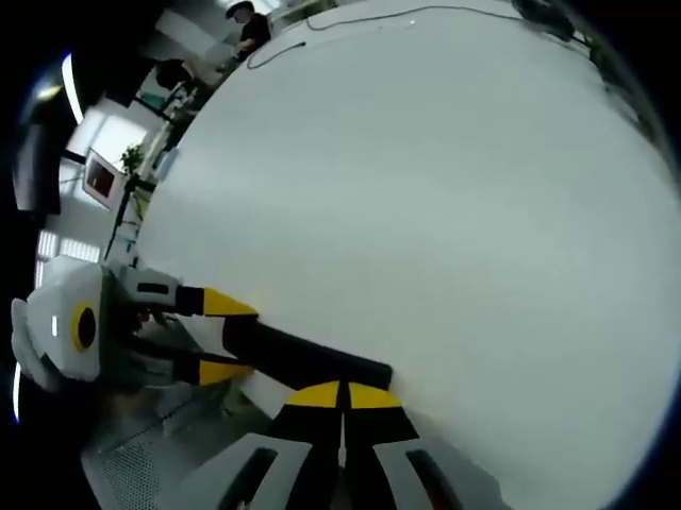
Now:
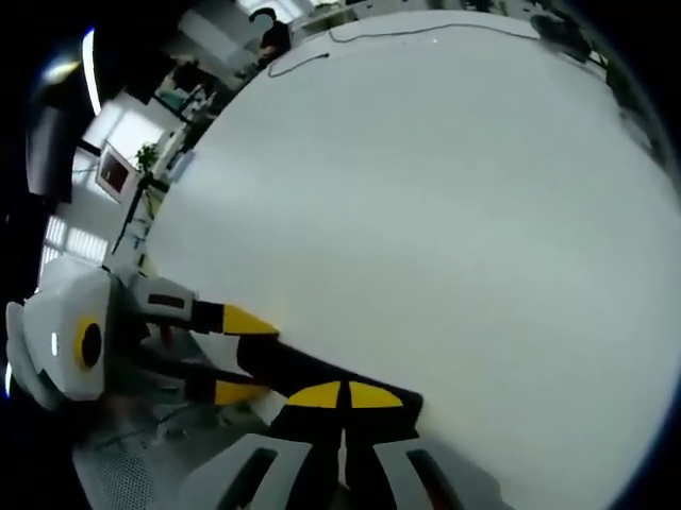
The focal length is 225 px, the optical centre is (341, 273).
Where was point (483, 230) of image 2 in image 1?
[457, 199]
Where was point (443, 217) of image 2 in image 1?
[414, 189]
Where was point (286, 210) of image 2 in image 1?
[264, 196]
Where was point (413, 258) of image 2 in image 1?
[385, 232]
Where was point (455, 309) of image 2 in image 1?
[430, 281]
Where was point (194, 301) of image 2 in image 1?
[178, 286]
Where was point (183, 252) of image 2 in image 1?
[170, 247]
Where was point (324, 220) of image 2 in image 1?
[298, 202]
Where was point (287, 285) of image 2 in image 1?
[266, 267]
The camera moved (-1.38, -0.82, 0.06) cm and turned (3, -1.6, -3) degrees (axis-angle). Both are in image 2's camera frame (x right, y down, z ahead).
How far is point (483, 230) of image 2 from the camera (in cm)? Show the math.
Same point in image 1: (457, 199)
Lens distortion: too large to triangulate
Depth ≈ 12.6 cm
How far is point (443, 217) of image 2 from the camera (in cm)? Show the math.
Same point in image 1: (414, 189)
Lens distortion: too large to triangulate
Depth ≈ 14.1 cm
